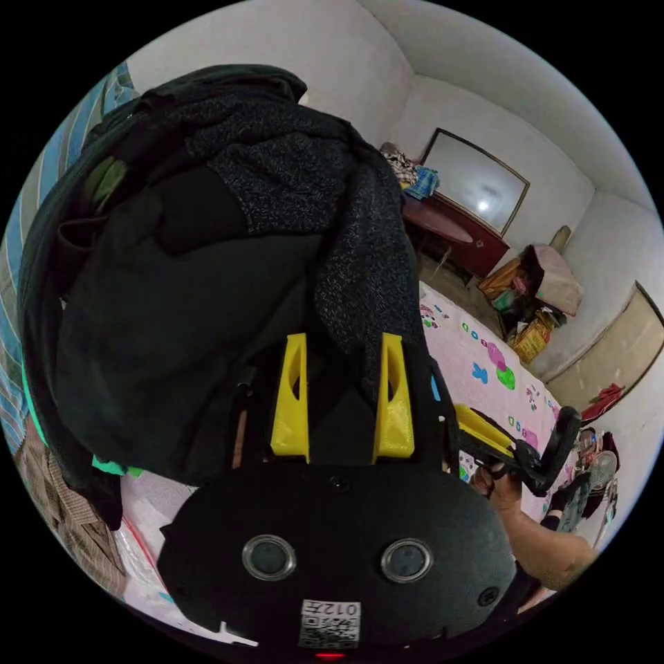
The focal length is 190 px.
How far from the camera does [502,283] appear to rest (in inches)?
107.98

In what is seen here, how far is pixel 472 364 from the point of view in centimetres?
68.0

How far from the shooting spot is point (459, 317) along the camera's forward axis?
2.753 feet

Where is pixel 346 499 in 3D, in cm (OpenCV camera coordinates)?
(0.3, 4.5, 4.3)

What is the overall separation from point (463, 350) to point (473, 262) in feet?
10.130

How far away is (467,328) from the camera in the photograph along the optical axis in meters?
0.808

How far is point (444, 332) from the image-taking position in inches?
29.31

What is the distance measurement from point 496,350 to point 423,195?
291.7 cm

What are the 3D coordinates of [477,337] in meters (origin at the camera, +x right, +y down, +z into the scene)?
(0.681, -0.002, 0.789)

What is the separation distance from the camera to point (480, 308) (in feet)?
8.956

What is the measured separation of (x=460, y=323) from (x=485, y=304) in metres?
3.030

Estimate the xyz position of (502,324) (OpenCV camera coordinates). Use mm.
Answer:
(2890, -234, 2630)

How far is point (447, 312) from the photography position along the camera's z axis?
83.3 cm

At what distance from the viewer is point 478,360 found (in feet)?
2.306

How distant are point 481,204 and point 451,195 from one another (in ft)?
1.908

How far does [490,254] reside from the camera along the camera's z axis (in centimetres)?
248.8
